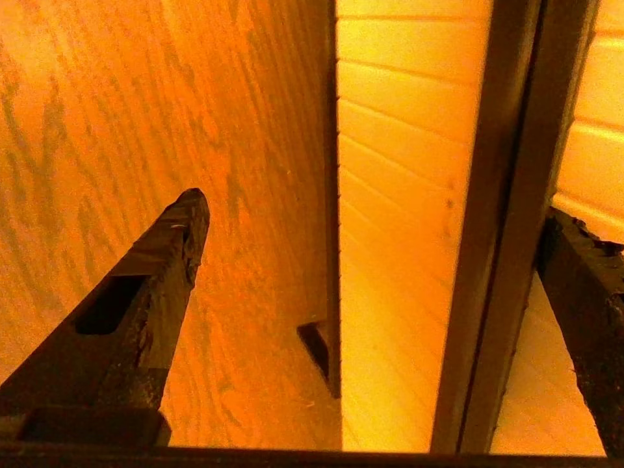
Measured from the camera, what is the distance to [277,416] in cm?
51.5

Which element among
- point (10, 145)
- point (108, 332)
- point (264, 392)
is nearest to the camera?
point (108, 332)

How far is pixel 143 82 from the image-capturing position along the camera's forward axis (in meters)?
0.312

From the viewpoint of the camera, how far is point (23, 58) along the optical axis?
0.281m

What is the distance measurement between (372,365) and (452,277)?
12.6 cm

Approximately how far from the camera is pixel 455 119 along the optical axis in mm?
157

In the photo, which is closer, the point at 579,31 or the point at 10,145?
the point at 579,31

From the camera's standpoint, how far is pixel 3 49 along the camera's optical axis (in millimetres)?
275

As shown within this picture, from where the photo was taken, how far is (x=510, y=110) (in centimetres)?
11.2

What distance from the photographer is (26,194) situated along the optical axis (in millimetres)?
315

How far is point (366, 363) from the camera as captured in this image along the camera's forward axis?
29.1 centimetres

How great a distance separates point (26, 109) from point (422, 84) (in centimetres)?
27.1

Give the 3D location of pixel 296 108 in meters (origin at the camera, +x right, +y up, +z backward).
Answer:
(-0.014, 0.107, -0.359)

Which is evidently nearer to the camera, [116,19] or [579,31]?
[579,31]

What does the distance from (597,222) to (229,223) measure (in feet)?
1.018

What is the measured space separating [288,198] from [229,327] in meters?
0.148

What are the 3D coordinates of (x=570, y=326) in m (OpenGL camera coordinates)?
(0.062, -0.022, -0.097)

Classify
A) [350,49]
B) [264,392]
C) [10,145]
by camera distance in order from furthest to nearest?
[264,392] > [10,145] > [350,49]

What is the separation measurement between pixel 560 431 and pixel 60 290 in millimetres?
362

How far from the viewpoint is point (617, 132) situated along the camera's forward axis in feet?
0.330

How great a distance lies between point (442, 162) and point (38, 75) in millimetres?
276

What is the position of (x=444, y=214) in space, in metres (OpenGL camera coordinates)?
(0.056, 0.008, -0.176)
